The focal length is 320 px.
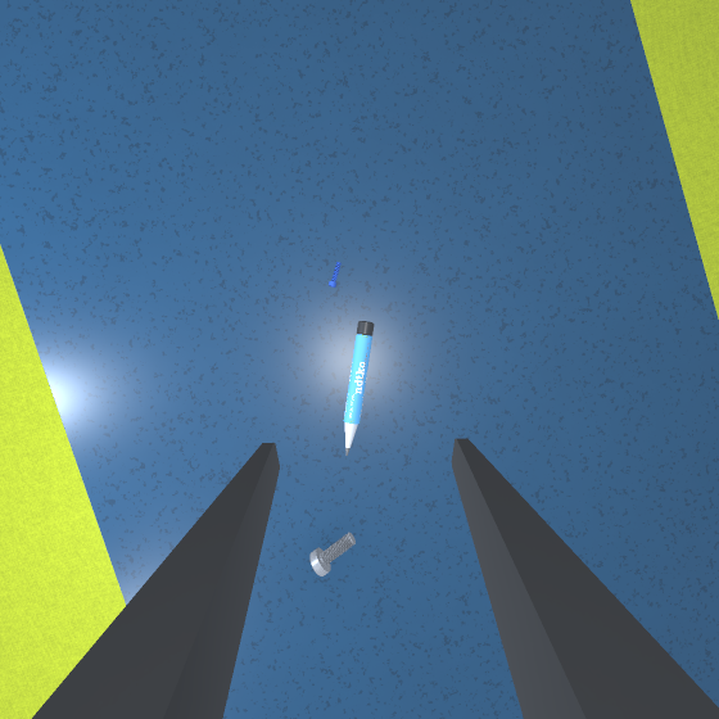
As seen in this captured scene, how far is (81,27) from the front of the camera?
249 mm

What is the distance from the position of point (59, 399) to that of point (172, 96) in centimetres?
25.4

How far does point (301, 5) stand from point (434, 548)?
0.448m

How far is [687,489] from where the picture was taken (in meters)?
0.273

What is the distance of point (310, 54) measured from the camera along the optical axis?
25.4 centimetres

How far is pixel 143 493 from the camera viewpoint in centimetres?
25.9

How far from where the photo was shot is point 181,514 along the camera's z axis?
26.0cm

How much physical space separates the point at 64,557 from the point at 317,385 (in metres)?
1.290

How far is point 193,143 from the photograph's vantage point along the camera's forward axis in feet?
0.831

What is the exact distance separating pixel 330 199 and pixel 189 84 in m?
0.141

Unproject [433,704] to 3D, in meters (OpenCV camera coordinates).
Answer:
(0.062, 0.289, 0.270)

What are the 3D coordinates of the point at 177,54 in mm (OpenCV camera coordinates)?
(-142, -238, 251)

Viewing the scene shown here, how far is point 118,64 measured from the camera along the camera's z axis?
0.250m

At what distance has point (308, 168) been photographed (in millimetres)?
257
